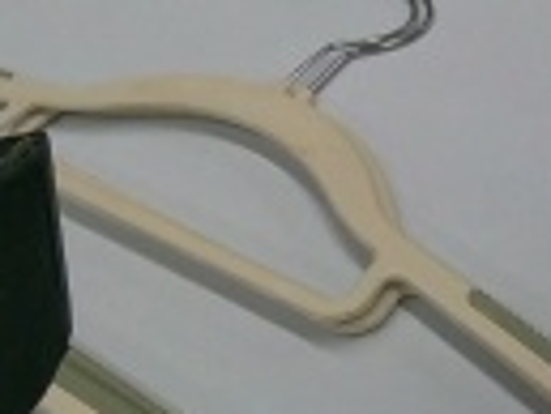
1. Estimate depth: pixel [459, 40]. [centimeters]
Approximately 33.8 cm.
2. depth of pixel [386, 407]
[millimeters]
Approximately 239 mm.
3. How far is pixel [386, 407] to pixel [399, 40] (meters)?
Approximately 0.154 m.
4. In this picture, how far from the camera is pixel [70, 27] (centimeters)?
Approximately 38.0 cm.
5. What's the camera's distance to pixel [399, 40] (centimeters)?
Approximately 34.3 cm.
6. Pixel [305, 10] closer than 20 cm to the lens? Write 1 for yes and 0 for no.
0
